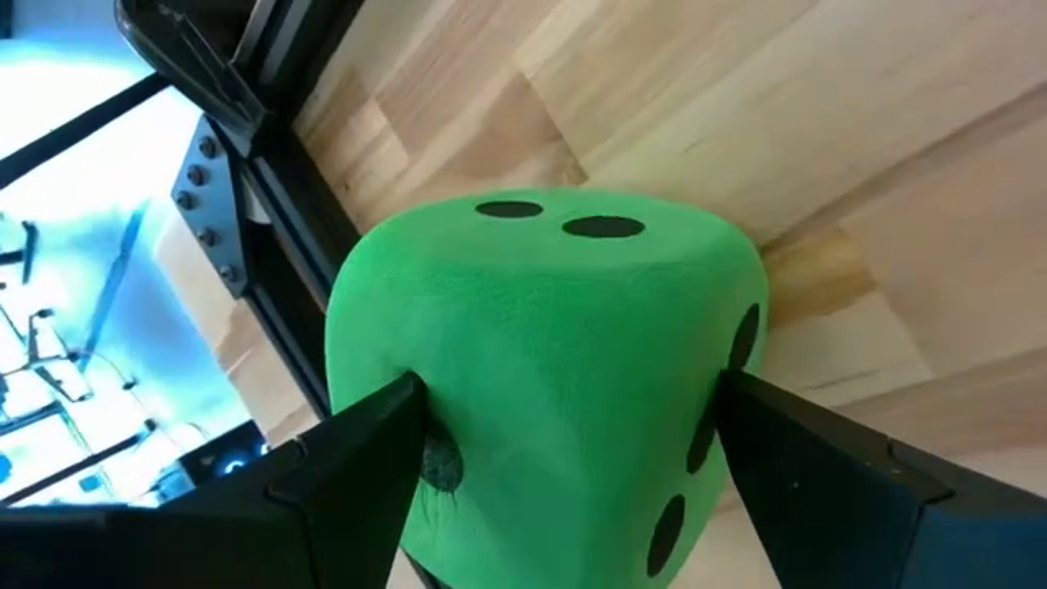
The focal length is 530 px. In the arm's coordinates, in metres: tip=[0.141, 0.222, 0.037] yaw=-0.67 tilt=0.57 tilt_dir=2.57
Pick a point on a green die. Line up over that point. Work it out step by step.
Green die: pixel (704, 377)
Spot straight below the gripper: (576, 391)
Error right in the image ≈ 0.023 m
Error up in the image ≈ 0.009 m
Image right, in the arm's axes = (cos(yaw), sin(yaw)) = (cos(-0.67), sin(-0.67)) = (0.784, -0.621)
Image up, in the arm's axes = (-sin(yaw), cos(yaw)) = (0.621, 0.784)
Move = error right × image right + error up × image up = 0.023 × (0.784, -0.621) + 0.009 × (0.621, 0.784) = (0.024, -0.007) m
Target = tip + move = (0.141, 0.222) + (0.024, -0.007) = (0.165, 0.215) m
Distance to move = √(0.024² + (-0.007)²) = 0.025 m
Lined up before moving (within 0.02 m)? 0.025 ≥ 0.02, so no
